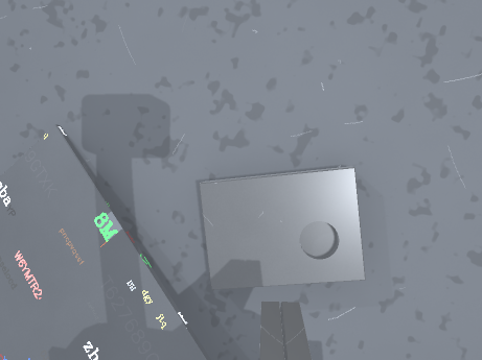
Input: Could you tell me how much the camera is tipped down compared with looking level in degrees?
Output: ~82°.
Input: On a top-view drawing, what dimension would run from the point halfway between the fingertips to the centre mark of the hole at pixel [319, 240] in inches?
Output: ~1.0 inches.
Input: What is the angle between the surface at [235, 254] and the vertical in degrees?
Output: ~90°.
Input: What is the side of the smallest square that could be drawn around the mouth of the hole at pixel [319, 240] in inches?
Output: ~0.7 inches.
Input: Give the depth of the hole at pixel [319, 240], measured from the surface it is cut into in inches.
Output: ~0.2 inches.
